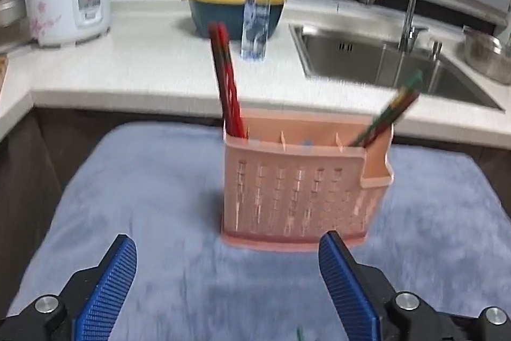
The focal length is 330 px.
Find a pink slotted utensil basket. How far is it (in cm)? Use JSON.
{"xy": [293, 192], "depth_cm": 32.7}
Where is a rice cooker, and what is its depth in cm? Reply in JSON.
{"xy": [66, 2], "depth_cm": 68.6}
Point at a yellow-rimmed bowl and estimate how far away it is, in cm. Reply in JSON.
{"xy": [233, 7], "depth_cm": 72.3}
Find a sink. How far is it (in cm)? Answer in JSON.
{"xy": [385, 64], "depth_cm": 98.4}
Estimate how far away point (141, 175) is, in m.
0.479
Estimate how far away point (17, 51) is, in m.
0.767
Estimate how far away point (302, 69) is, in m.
0.695
